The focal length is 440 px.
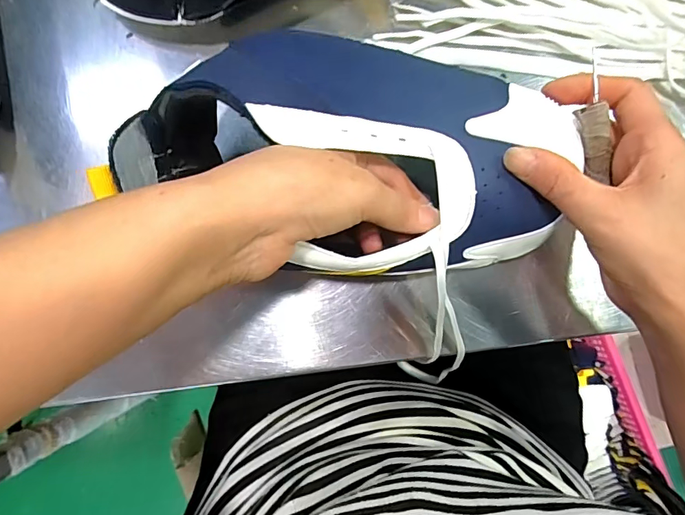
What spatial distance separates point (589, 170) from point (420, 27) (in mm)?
153

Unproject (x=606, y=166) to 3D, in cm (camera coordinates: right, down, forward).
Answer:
(14.4, -5.0, 24.1)

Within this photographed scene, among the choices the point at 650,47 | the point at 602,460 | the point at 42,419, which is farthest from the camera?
the point at 602,460

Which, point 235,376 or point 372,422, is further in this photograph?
point 372,422

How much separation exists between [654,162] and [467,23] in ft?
0.538

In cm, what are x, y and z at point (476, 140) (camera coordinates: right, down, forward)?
(7.3, -6.4, 24.1)

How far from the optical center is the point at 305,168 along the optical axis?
0.186m

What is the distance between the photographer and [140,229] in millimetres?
159

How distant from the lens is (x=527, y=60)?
308mm

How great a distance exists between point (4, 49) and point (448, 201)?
12.65 inches

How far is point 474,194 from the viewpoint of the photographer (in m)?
0.240

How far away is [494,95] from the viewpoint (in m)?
0.249

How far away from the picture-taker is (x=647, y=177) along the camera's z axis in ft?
0.700

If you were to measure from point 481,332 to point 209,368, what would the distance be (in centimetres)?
18.6

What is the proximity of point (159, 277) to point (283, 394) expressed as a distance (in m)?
0.254

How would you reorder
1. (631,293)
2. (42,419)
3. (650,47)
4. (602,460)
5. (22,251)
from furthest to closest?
(602,460) > (42,419) > (650,47) > (631,293) > (22,251)

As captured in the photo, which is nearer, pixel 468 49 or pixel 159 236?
pixel 159 236

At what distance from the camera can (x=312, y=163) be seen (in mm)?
191

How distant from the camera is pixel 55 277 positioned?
5.82 inches

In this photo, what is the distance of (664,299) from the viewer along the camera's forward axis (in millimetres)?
211

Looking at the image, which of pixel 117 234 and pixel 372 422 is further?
pixel 372 422

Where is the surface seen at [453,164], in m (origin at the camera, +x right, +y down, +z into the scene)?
(0.060, -0.050, 0.237)
